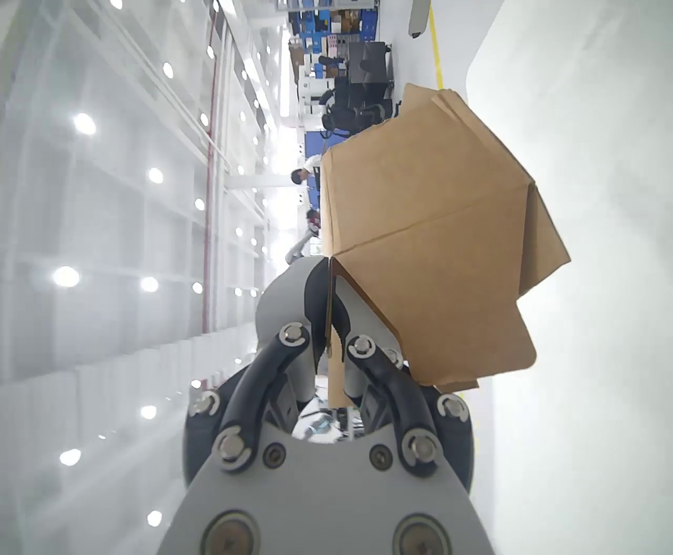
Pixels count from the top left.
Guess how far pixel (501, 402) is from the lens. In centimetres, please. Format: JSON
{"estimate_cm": 46.3}

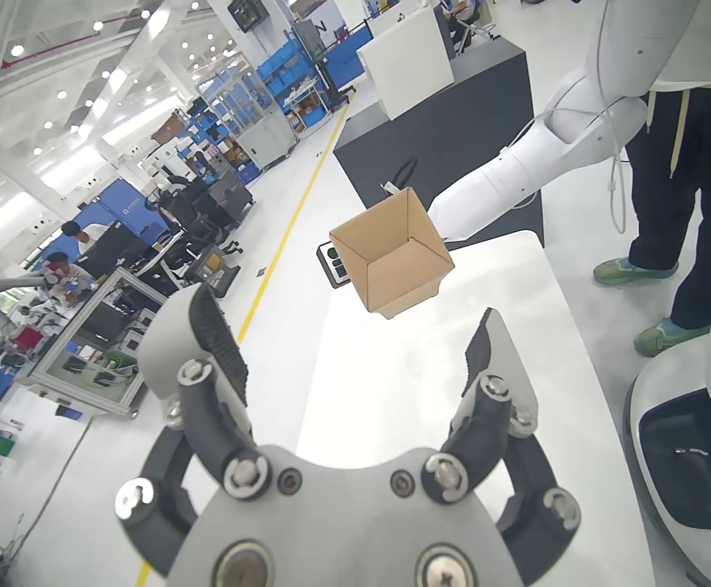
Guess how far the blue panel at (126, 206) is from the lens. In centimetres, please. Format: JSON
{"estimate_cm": 644.9}

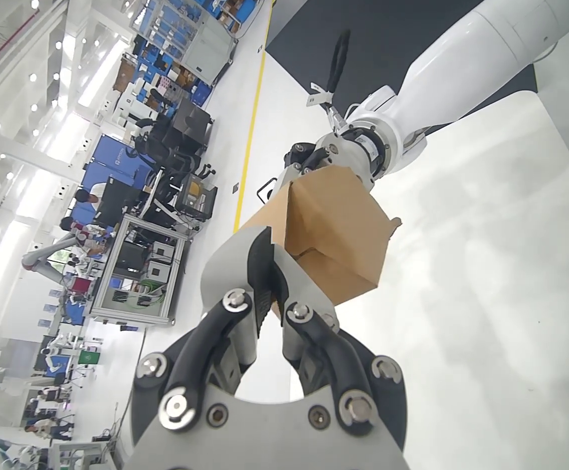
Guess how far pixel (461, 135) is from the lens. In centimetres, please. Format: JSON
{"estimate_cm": 50.0}

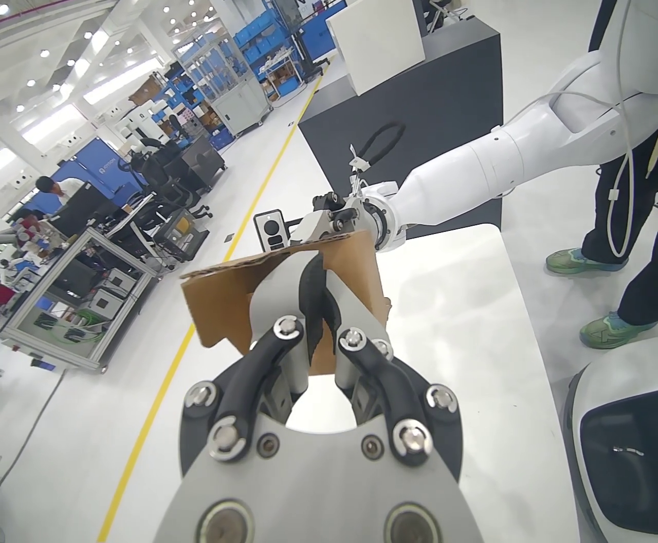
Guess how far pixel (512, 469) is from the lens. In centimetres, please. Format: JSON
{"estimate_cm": 32.3}

